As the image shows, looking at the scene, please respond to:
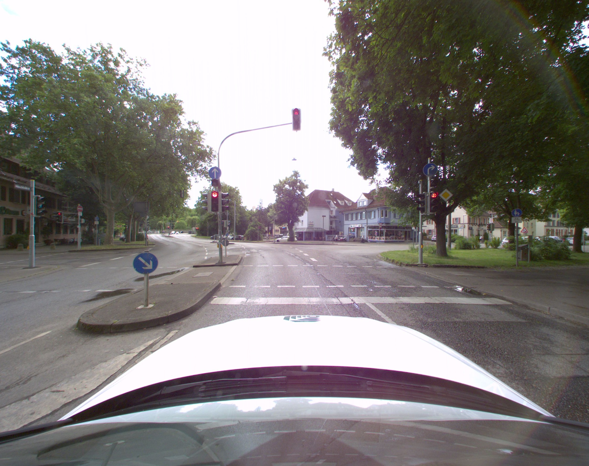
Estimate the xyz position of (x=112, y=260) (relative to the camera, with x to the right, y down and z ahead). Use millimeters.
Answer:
(-11323, 1747, 13427)

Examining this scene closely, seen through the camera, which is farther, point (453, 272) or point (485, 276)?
point (453, 272)

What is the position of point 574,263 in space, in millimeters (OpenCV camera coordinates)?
(15478, 1770, 12359)

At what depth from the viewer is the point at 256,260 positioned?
12.3 m

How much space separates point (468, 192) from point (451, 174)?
1529 millimetres

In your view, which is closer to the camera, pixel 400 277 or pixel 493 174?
pixel 400 277

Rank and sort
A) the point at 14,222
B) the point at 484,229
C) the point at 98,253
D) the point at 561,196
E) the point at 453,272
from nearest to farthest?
the point at 453,272, the point at 561,196, the point at 98,253, the point at 14,222, the point at 484,229

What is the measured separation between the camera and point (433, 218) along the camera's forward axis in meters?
14.3

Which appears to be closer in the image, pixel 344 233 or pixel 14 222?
pixel 14 222

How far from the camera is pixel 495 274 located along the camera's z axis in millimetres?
8725

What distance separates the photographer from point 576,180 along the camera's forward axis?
13.4 meters

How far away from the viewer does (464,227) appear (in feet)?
154

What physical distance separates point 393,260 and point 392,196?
4.59 metres

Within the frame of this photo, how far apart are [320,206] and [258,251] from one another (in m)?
40.4

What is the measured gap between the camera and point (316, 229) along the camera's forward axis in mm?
57628

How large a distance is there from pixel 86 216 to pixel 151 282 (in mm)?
29471

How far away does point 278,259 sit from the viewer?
12753mm

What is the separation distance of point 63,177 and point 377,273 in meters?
33.8

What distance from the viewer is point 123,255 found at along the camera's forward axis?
55.7 feet

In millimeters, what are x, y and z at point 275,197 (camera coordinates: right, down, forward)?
(-4091, -5947, 38394)

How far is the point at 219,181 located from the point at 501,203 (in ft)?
92.7

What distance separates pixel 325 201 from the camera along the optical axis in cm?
6058

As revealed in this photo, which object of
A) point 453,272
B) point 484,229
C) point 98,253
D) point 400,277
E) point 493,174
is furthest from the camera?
point 484,229
